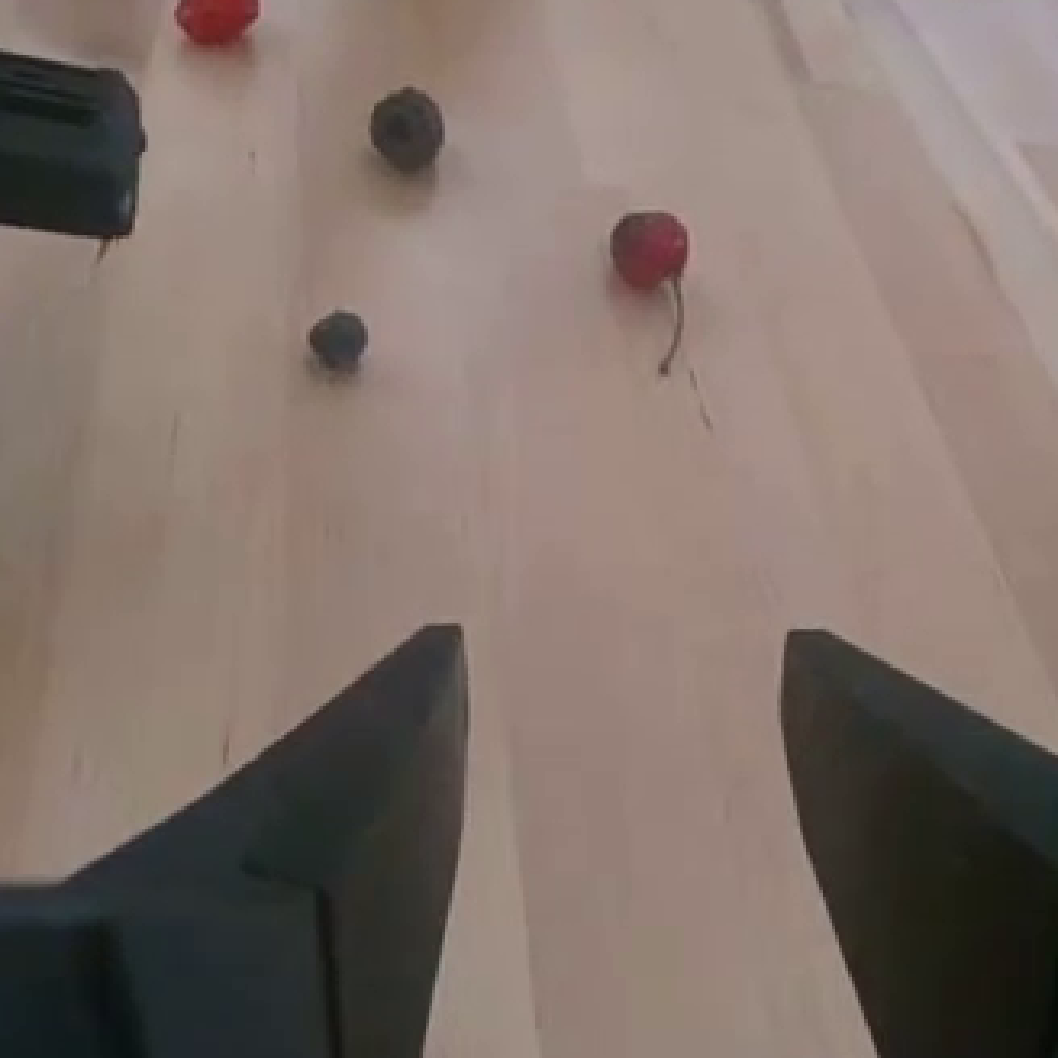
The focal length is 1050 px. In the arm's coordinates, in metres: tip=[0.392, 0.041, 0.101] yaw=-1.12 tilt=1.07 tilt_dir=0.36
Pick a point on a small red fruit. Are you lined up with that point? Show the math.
Small red fruit: pixel (646, 240)
Going straight down, the gripper lands at: (482, 1007)
Offset right in the picture ≈ 0.040 m
Offset up in the picture ≈ 0.211 m
Picture right, in the arm's axes = (cos(yaw), sin(yaw)) = (cos(-1.12), sin(-1.12)) = (0.436, -0.900)
Picture up, in the arm's axes = (-sin(yaw), cos(yaw)) = (0.900, 0.436)
Move = offset right * picture right + offset up * picture up = 0.040 * (0.436, -0.900) + 0.211 * (0.900, 0.436) = (0.207, 0.056) m
New position = tip + move = (0.392, 0.041) + (0.207, 0.056) = (0.599, 0.097) m
Length of the move = sqrt(0.207^2 + 0.056^2) = 0.214 m
Lined up (within 0.02 m)? 0.214 >= 0.02, so no
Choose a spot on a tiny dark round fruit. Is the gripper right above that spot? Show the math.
Tiny dark round fruit: pixel (404, 117)
Going straight down, the gripper lands at: (482, 1007)
Offset right in the picture ≈ -0.035 m
Offset up in the picture ≈ 0.250 m
Picture right, in the arm's axes = (cos(yaw), sin(yaw)) = (cos(-1.12), sin(-1.12)) = (0.436, -0.900)
Picture up, in the arm's axes = (-sin(yaw), cos(yaw)) = (0.900, 0.436)
Move = offset right * picture right + offset up * picture up = -0.035 * (0.436, -0.900) + 0.250 * (0.900, 0.436) = (0.210, 0.141) m
New position = tip + move = (0.392, 0.041) + (0.210, 0.141) = (0.602, 0.182) m
Length of the move = sqrt(0.210^2 + 0.141^2) = 0.253 m
Lined up (within 0.02 m)? 0.253 >= 0.02, so no
